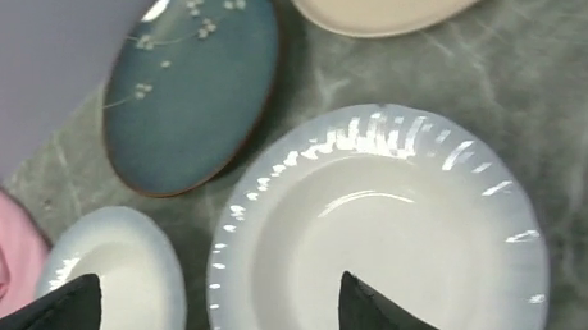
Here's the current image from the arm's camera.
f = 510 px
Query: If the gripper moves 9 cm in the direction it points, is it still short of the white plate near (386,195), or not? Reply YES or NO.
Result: YES
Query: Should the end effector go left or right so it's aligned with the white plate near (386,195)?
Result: right
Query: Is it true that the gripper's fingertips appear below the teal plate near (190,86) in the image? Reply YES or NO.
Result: YES
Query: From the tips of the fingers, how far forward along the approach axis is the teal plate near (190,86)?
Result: around 311 mm
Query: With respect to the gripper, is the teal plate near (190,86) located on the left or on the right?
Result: left
